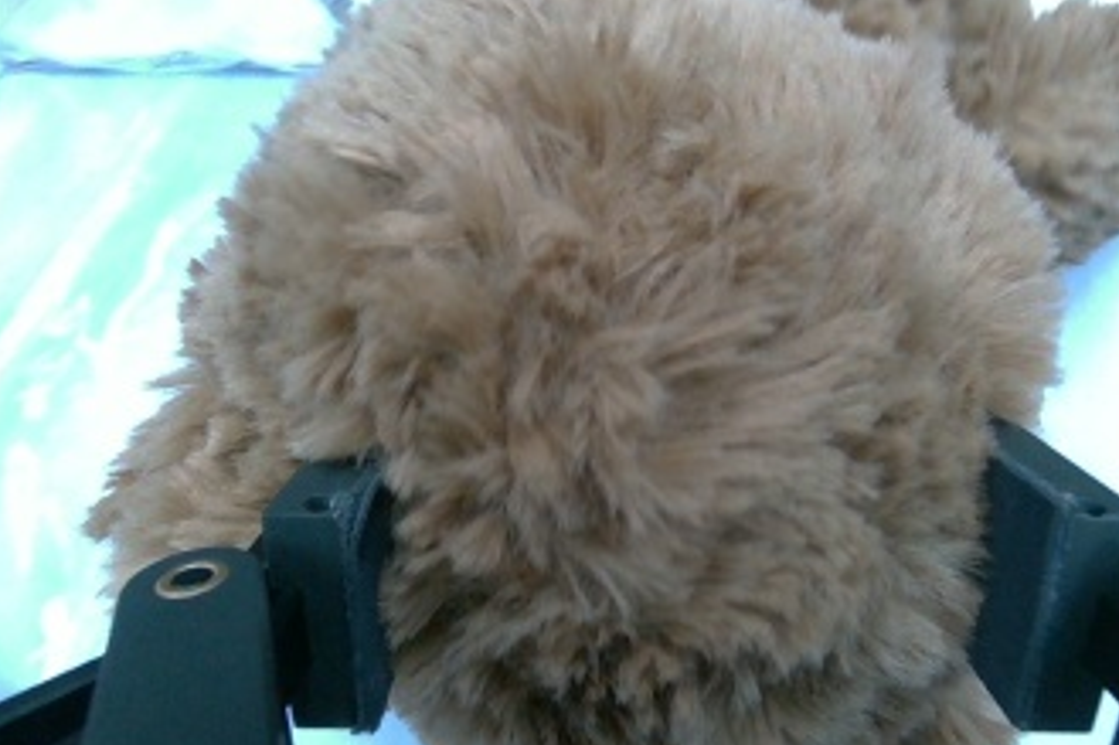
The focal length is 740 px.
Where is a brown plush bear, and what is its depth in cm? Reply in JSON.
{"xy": [627, 267], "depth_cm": 7.5}
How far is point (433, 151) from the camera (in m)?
0.077
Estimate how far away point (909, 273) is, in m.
0.079
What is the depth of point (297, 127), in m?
0.082
